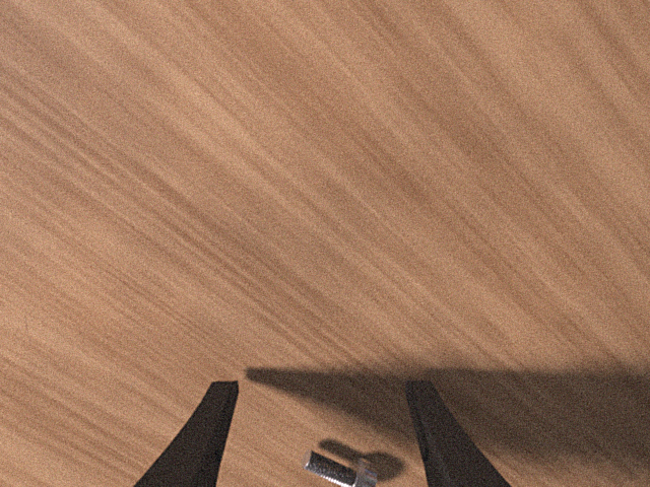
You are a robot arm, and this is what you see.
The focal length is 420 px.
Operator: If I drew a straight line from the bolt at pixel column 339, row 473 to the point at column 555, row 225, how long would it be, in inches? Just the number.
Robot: 3.9
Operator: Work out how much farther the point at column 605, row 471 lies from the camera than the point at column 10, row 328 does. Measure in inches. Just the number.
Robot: 1.0
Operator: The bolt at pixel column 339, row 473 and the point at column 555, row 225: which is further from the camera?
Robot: bolt at pixel column 339, row 473
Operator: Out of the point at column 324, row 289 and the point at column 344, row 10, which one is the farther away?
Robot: point at column 324, row 289
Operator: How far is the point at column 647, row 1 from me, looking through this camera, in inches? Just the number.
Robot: 3.6
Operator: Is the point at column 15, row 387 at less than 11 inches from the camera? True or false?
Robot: True
